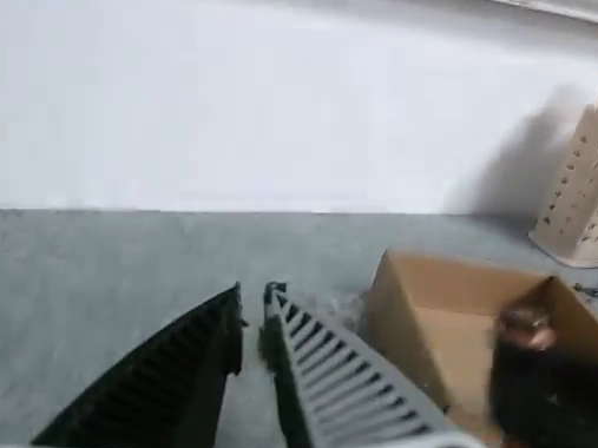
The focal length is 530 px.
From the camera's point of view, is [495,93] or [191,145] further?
[495,93]

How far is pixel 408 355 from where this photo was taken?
0.340m

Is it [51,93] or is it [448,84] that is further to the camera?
[448,84]

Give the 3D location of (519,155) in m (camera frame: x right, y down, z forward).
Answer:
(0.260, -0.082, 0.644)

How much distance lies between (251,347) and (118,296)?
0.104 metres

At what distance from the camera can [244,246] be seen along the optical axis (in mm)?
472

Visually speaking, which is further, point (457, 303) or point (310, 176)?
point (310, 176)

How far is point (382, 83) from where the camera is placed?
527 millimetres

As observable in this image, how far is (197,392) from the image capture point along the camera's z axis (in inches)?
3.71

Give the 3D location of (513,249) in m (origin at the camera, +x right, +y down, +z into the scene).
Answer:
(0.234, 0.028, 0.595)

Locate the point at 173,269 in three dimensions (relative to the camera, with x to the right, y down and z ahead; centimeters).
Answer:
(-9.9, 3.6, 41.7)

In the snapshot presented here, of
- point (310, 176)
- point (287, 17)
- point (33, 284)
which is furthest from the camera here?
point (310, 176)

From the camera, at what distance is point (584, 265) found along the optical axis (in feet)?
1.932

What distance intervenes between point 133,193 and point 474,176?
38.8 cm

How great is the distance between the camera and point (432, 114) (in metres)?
0.568

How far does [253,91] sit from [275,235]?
0.442ft

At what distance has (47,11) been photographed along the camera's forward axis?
38.7cm

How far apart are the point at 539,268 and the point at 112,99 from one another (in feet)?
1.472

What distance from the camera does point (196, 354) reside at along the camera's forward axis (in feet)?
0.343

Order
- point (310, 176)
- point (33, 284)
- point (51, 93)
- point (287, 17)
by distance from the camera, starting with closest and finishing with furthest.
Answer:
point (33, 284)
point (51, 93)
point (287, 17)
point (310, 176)

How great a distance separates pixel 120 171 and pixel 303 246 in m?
0.179

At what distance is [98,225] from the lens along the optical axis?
45.3cm
